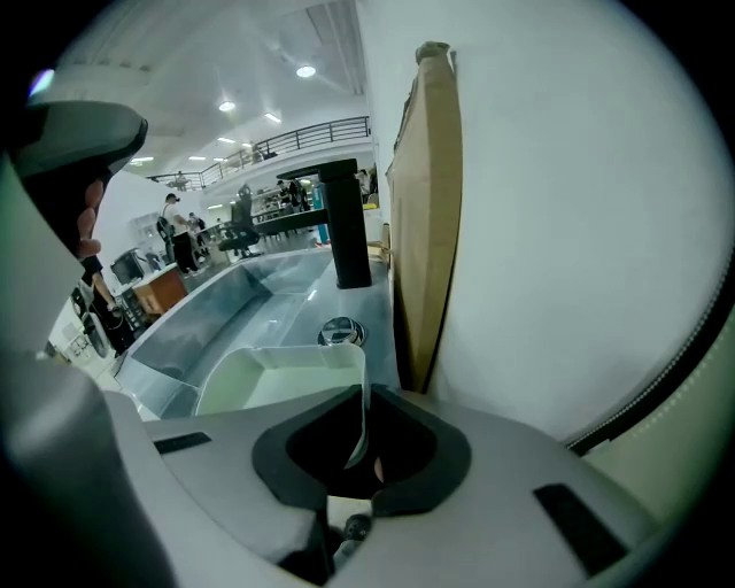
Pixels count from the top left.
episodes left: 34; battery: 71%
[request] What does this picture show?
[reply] A fisheye view from a gripper holding the edge of a pale, open plastic container by a white wall, with a large room and several people in the background.
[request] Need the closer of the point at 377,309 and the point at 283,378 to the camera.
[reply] The point at 283,378 is nearer the lens.
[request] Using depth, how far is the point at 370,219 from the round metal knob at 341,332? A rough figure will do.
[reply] The distance is about 114 centimeters.
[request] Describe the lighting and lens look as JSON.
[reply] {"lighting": "bright ceiling lights", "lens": "fisheye distortion", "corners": "dark"}
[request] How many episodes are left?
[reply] There are 34 episodes left.
